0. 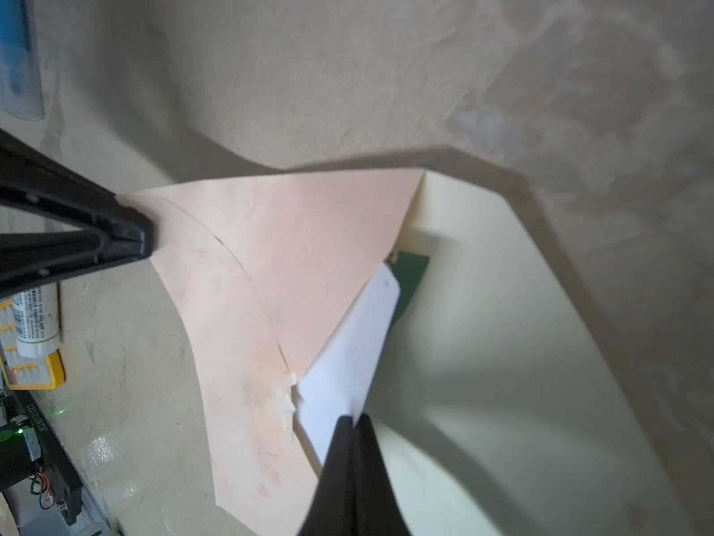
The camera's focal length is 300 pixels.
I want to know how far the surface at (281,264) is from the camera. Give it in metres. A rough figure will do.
Around 0.10 m
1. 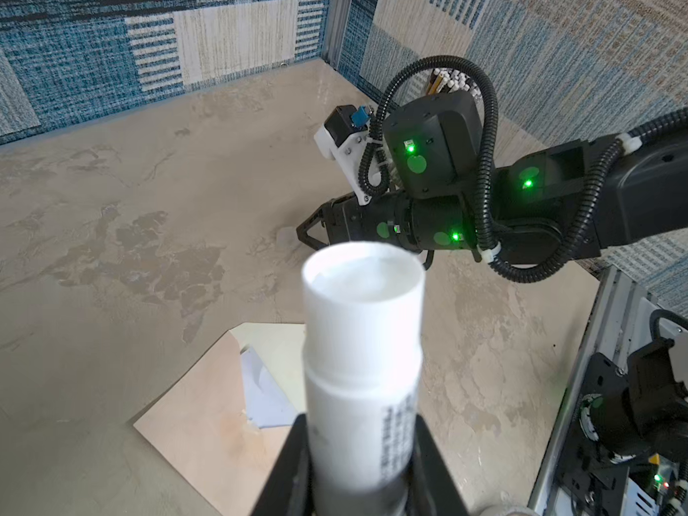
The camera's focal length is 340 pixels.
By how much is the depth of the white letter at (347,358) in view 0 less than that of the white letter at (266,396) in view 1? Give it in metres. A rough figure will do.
0.26 m
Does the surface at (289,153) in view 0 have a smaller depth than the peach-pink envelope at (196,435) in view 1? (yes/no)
Yes
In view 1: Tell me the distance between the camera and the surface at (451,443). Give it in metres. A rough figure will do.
Around 0.37 m
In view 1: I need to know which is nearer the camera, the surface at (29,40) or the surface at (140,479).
The surface at (140,479)
